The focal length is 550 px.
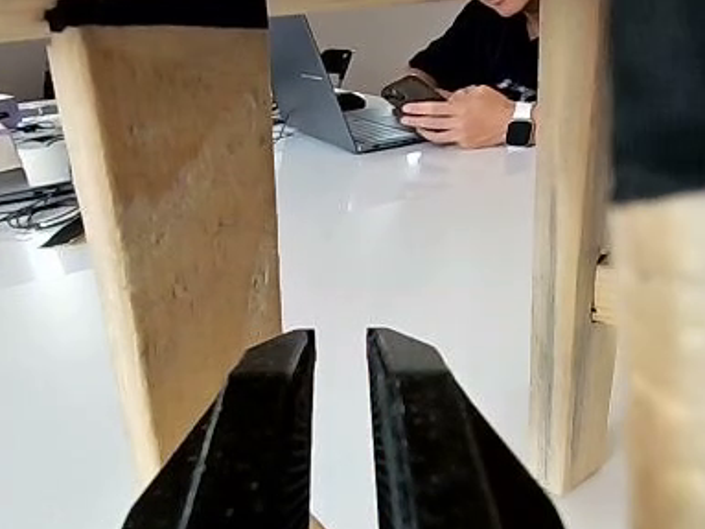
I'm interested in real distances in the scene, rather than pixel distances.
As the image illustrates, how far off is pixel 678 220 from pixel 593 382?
0.212 metres

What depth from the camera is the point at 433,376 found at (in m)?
0.077

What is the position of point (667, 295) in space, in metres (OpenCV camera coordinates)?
(0.029, 0.003, 0.052)

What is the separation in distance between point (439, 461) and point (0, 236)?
2.375 feet

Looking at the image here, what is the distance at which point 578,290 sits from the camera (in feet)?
0.721

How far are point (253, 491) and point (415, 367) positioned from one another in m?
0.030

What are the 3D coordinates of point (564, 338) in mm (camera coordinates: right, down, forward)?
(86, 30, 229)

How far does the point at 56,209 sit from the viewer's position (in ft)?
2.376

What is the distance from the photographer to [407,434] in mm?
66

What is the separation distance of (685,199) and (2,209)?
0.846 m

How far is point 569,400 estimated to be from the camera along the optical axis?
0.783 feet

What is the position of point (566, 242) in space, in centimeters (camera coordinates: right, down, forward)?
(7.9, -0.8, 21.3)

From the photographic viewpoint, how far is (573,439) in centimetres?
24.6

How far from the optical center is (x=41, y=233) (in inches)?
25.47

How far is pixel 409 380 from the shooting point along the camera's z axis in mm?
76

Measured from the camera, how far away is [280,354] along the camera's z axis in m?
0.082
